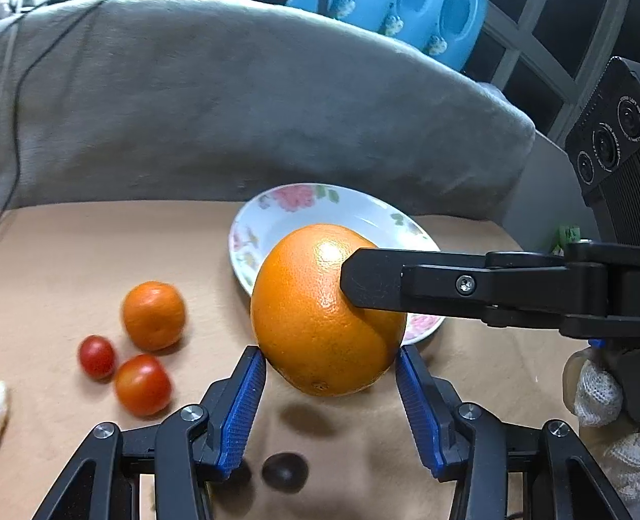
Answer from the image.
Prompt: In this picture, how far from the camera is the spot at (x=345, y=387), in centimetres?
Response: 10.5 cm.

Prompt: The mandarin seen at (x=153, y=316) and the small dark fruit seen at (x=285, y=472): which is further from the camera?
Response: The mandarin.

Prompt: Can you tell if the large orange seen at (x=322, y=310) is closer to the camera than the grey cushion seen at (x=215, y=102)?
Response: Yes.

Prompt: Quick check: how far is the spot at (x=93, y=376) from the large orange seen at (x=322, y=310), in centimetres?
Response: 14.0 cm.

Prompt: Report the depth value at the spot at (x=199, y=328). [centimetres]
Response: 18.9 cm.

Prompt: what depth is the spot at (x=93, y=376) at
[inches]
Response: 5.2 in.

